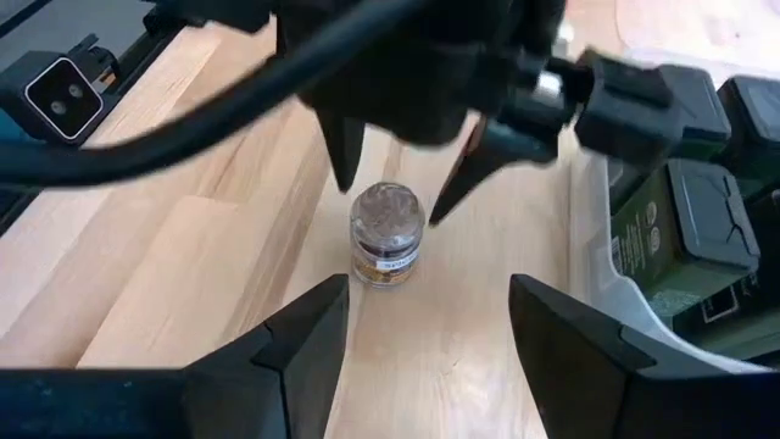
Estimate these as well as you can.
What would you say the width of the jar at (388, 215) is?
3.7 centimetres
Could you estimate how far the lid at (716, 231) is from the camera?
16.5 centimetres
